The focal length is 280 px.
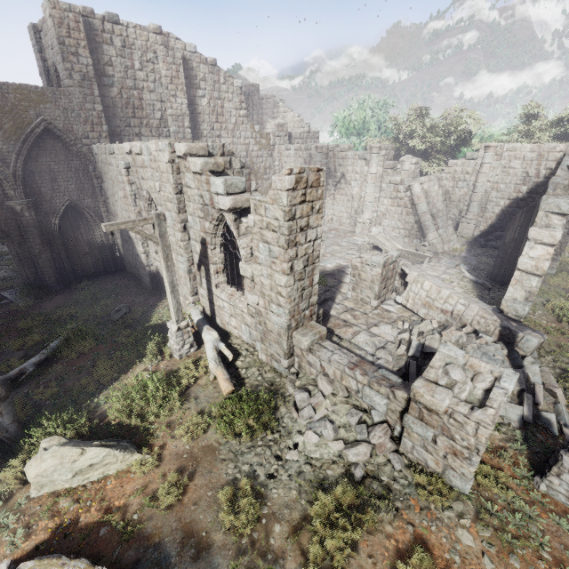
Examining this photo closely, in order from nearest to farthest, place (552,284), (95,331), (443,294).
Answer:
(443,294) → (95,331) → (552,284)

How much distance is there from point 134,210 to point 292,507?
43.3 feet

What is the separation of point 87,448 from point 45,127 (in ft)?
52.5

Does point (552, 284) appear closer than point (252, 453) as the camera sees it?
No

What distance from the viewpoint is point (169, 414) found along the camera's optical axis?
24.2 ft

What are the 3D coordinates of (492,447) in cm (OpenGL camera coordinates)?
(455, -356, -621)

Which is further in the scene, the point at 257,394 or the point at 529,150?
the point at 529,150

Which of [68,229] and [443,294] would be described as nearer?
[443,294]

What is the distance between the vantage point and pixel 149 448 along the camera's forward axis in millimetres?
6562

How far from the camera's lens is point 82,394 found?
27.0 feet

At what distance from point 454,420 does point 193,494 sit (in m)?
5.13

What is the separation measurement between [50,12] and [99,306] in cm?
1361

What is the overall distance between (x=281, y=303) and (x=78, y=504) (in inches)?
227

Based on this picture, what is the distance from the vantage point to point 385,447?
6.03m

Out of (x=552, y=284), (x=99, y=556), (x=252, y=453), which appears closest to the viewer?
(x=99, y=556)

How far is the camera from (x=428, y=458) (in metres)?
5.70

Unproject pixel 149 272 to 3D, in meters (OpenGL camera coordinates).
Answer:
(-6.98, 0.62, -14.73)

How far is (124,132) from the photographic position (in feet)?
55.0

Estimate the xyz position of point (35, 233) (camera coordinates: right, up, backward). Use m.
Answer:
(-12.99, 2.66, -14.82)

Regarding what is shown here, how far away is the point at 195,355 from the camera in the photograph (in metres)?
9.70

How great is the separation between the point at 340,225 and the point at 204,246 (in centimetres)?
1533

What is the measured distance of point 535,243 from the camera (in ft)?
29.7

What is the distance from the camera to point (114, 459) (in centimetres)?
597
